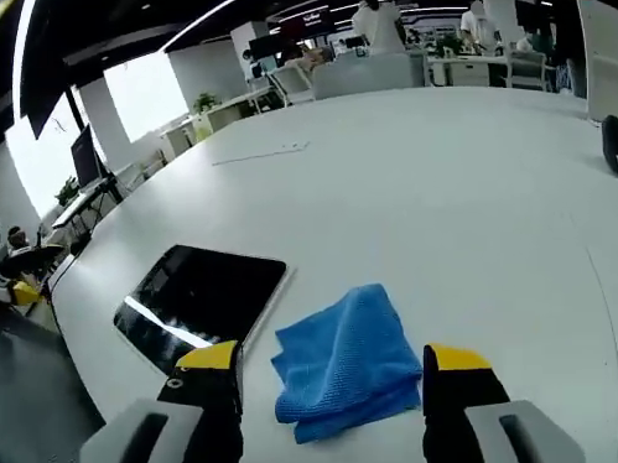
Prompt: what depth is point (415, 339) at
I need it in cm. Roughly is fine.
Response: 16 centimetres.

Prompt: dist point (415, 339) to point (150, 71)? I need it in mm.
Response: Around 6108 millimetres, point to point.

